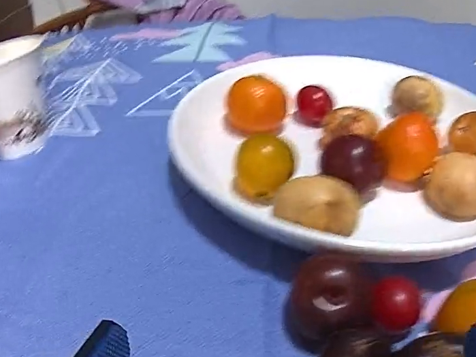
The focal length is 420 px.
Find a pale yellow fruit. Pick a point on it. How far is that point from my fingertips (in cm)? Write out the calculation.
Where the fingertips would meet: pixel (294, 318), depth: about 13.1 cm
Pale yellow fruit: pixel (319, 204), depth: about 19.5 cm
Forward = object depth - fingertip depth = 19.5 - 13.1 = 6.4 cm
Right of the fingertips: about 1.2 cm
Down from the fingertips: about -3.7 cm
Distance = sqrt(forward^2 + right^2 + down^2) = sqrt(6.4^2 + 1.2^2 + (-3.7)^2) = 7.5 cm
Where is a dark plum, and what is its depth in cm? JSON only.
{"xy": [353, 161], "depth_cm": 23.4}
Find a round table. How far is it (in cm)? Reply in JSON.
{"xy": [98, 252], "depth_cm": 21.8}
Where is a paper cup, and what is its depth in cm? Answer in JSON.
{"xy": [9, 102], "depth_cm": 25.3}
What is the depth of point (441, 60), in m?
0.504
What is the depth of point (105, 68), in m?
0.413
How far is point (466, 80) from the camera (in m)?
0.458
